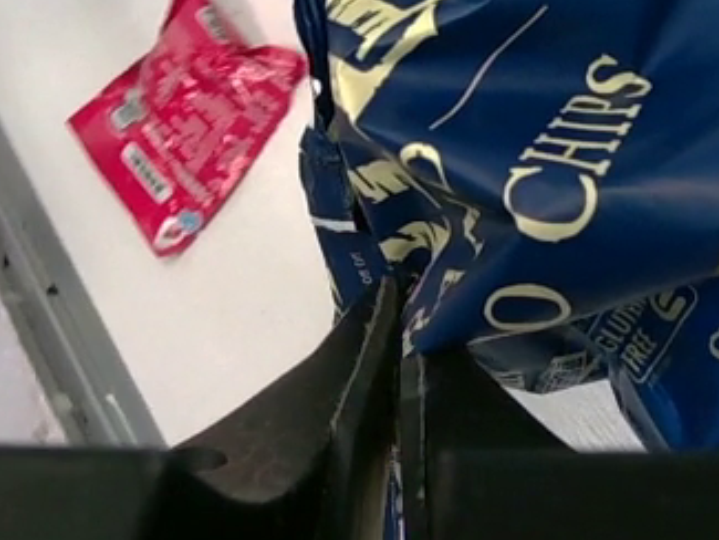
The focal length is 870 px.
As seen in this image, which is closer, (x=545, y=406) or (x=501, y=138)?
(x=501, y=138)

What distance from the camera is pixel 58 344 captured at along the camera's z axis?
41.7cm

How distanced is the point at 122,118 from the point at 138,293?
0.08 m

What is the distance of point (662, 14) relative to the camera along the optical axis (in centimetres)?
10.3

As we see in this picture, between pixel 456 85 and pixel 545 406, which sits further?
pixel 545 406

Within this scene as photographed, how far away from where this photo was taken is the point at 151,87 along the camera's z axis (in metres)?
0.37

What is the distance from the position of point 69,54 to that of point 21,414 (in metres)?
0.17

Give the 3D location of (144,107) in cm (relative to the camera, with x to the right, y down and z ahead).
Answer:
(-9.3, -7.1, 38.2)

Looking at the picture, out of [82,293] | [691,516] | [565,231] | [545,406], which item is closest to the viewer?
[691,516]

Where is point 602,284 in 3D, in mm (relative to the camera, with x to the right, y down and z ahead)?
(27, 2, 93)

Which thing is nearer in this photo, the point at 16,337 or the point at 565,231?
the point at 565,231

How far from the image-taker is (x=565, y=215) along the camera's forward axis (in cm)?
9.0

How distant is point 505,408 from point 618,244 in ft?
0.07

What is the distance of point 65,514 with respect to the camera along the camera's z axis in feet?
0.11

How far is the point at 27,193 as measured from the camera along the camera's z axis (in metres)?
0.44

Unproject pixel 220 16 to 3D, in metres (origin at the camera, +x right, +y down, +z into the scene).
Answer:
(-0.058, -0.106, 0.362)

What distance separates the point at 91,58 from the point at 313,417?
1.224 ft

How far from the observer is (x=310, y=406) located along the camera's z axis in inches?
3.65

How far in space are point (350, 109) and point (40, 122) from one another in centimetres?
36.7

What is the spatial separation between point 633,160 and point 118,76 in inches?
13.44

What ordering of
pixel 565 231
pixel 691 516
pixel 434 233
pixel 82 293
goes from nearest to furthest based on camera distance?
pixel 691 516, pixel 565 231, pixel 434 233, pixel 82 293

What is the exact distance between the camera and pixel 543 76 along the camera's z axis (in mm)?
101

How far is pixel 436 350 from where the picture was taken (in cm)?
11.0
